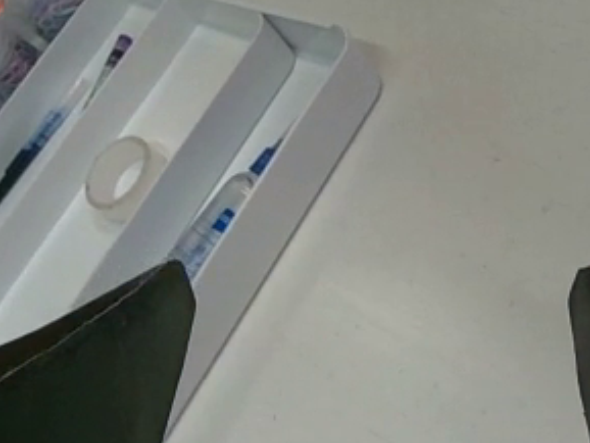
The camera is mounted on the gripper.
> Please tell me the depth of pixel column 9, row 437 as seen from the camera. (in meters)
0.090 m
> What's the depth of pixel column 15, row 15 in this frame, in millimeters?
603 mm
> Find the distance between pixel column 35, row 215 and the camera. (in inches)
20.8 in
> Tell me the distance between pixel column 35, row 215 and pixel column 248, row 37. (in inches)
6.8 in
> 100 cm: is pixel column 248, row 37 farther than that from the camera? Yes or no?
no
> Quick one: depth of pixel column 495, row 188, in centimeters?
38.4 cm
